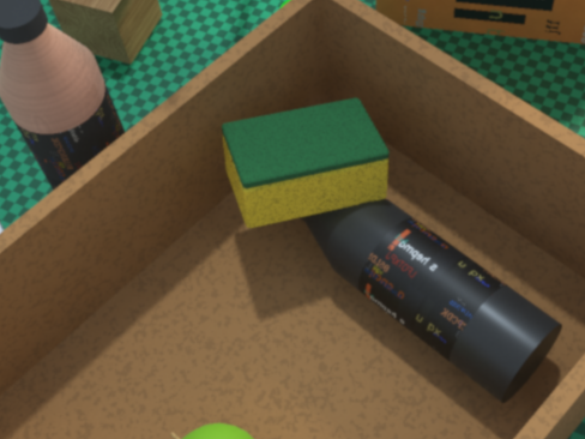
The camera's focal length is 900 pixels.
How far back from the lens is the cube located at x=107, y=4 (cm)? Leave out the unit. 70.0
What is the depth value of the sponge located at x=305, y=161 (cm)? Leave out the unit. 55.3
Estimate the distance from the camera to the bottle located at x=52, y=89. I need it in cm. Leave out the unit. 54.4
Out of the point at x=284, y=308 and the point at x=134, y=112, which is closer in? point at x=284, y=308
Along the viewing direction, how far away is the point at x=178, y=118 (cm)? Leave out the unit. 56.3
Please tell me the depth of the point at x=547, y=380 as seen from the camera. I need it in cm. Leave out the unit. 56.3
